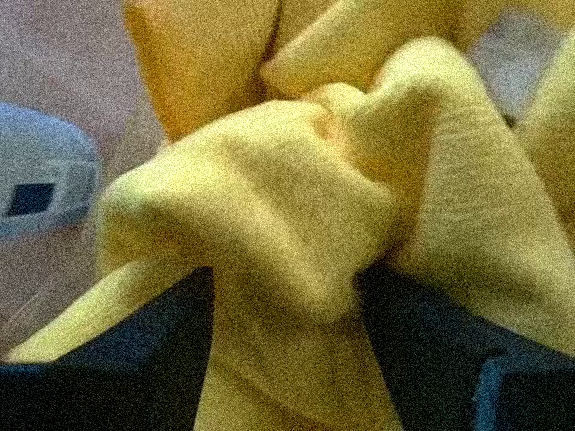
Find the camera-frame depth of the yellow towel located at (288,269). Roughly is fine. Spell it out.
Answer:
Nine centimetres
